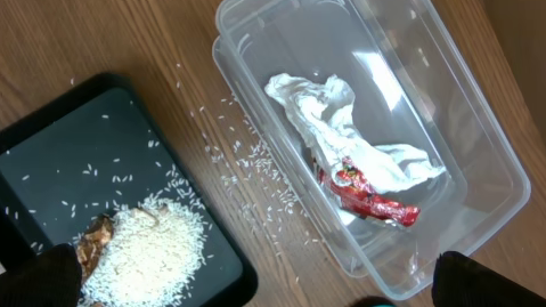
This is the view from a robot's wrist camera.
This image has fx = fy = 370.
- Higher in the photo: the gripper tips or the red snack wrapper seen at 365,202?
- the red snack wrapper seen at 365,202
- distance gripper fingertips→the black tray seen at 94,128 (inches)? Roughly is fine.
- 13 in
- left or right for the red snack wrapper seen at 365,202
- right
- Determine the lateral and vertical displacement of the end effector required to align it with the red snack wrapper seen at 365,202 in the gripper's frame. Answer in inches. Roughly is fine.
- right by 5 in, down by 7 in
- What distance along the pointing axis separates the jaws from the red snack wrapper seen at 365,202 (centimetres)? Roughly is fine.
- 26 cm
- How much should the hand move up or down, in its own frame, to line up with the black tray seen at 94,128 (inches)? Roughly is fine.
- down by 4 in
